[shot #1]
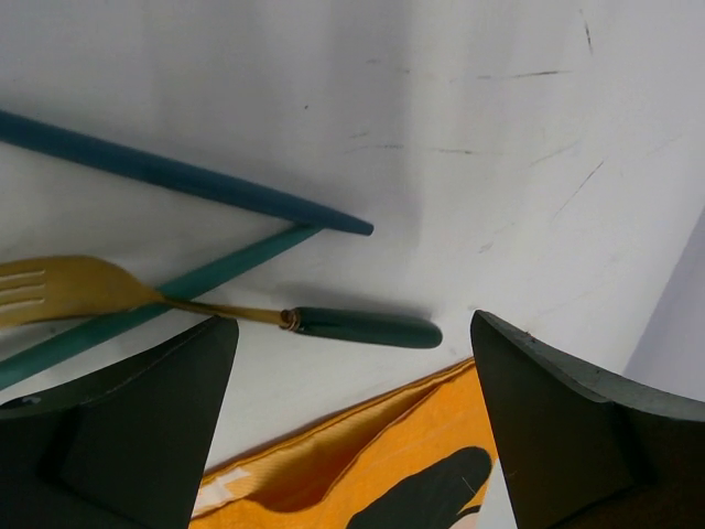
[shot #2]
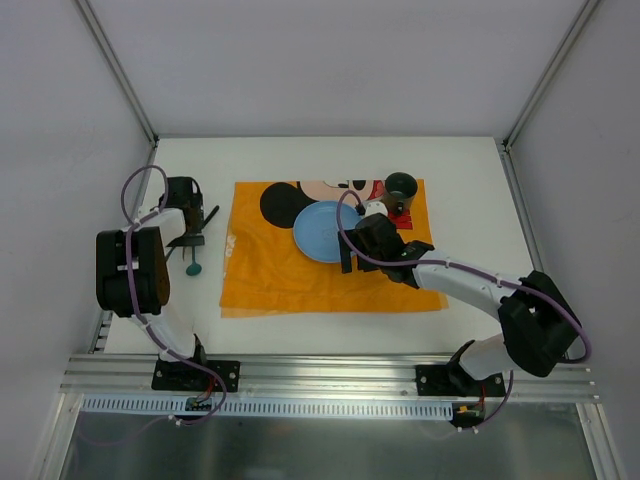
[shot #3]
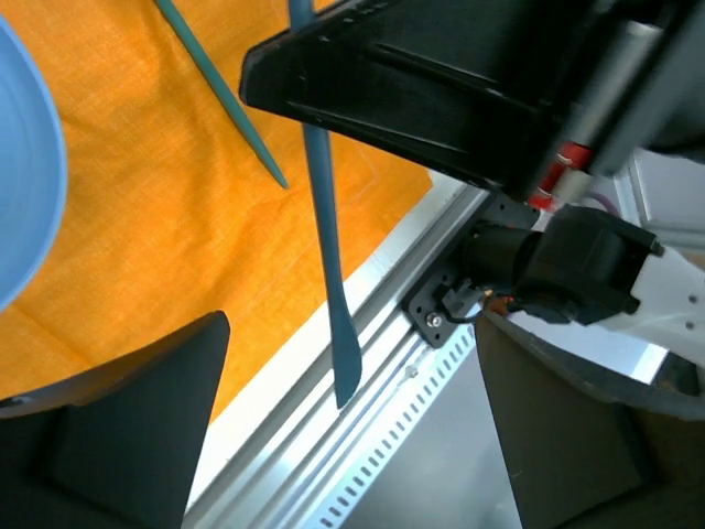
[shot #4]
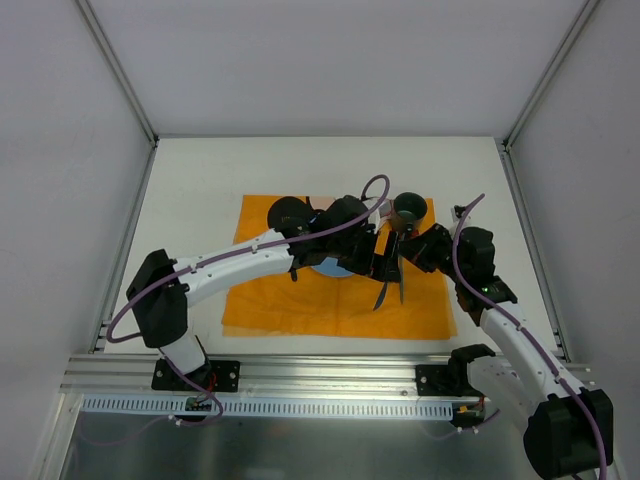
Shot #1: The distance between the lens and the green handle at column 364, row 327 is 6.8 inches.
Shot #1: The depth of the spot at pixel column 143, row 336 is 5.3 inches.
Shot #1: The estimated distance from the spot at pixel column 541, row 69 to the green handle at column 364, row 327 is 5.0 inches.
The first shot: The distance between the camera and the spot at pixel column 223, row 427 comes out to 6.8 inches.
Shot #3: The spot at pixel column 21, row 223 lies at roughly 8.4 inches from the camera.
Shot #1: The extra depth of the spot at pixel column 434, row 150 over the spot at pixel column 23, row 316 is 2.0 inches.
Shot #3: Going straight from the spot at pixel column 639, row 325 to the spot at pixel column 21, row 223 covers 15.0 inches.
